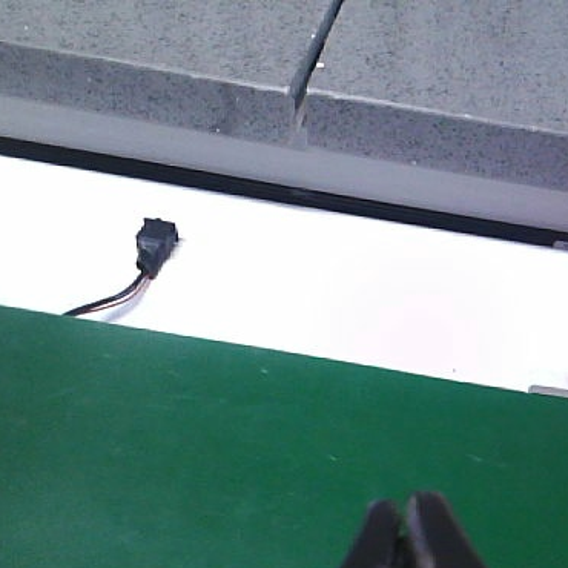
### Suppose the small black connector at column 155, row 237 gets flicked horizontally so it leaves the picture as soon as possible. Does it go left or right? Answer in JSON.
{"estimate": "left"}

### Seen through the front of a slide of this image, which side holds the small black connector at column 155, row 237, right or left? Answer in JSON.
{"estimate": "left"}

